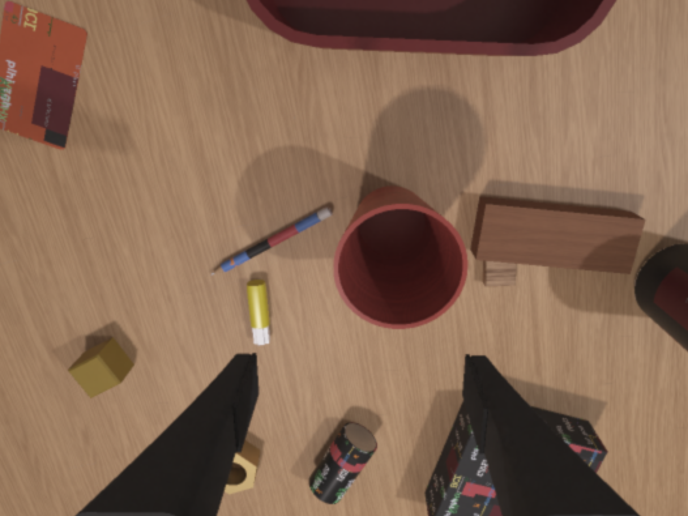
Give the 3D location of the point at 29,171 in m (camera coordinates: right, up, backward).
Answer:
(-0.228, 0.063, -0.395)

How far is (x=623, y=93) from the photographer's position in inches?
14.25

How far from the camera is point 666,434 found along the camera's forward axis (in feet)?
1.517

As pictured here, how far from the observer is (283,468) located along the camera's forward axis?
1.592 ft

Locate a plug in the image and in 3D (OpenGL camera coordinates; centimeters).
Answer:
(259,311), at (-6.5, -4.1, -41.6)

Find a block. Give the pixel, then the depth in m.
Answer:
(499, 273), 0.401 m

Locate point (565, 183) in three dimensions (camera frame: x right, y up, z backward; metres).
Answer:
(0.164, 0.055, -0.386)

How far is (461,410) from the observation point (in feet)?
1.482

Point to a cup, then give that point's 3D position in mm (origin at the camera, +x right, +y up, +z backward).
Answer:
(400, 260), at (42, -2, -396)

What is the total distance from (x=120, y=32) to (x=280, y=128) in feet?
0.399

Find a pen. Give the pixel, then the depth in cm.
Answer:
(274,241), 40.1 cm

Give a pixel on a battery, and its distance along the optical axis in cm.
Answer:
[342, 463], 44.2 cm

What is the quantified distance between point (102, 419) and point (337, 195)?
28.4 cm

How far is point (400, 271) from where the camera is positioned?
0.382 meters

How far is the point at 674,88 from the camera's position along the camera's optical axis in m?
0.360

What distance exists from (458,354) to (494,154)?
16.6 centimetres

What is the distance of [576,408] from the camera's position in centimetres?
45.5

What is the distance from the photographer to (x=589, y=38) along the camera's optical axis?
35.0 centimetres
